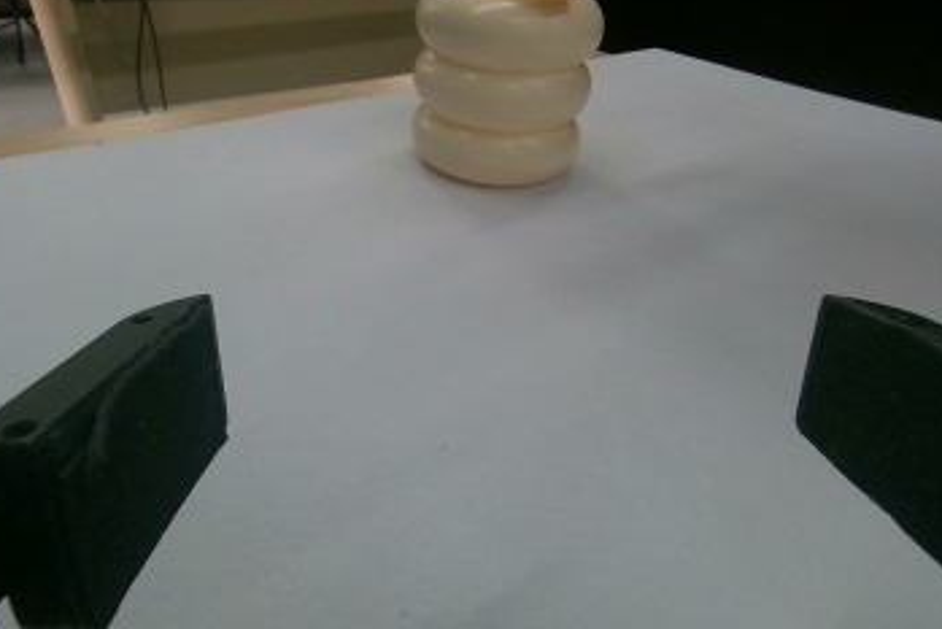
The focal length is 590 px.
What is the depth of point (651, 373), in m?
0.218
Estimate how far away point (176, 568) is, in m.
0.147
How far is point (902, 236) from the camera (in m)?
0.326
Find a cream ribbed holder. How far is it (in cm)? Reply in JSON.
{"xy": [500, 76], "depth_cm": 30.5}
